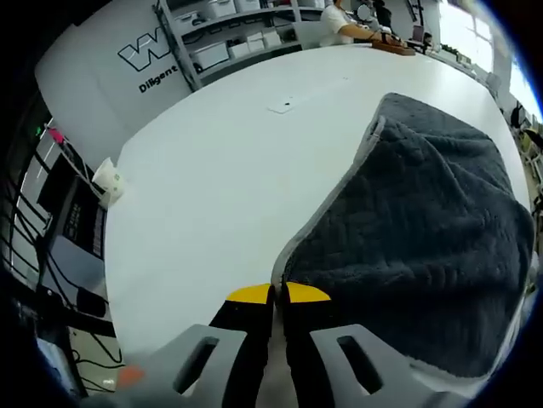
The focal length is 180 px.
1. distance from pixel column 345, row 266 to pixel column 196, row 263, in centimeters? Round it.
around 15 centimetres
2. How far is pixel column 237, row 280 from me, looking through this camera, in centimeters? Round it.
around 16 centimetres
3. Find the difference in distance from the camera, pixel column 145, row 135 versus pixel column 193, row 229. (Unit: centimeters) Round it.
around 32 centimetres
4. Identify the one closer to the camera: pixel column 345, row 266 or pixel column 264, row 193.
pixel column 345, row 266
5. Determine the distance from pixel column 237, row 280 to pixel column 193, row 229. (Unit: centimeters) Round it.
around 9 centimetres
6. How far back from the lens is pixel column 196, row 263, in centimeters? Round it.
around 18 centimetres
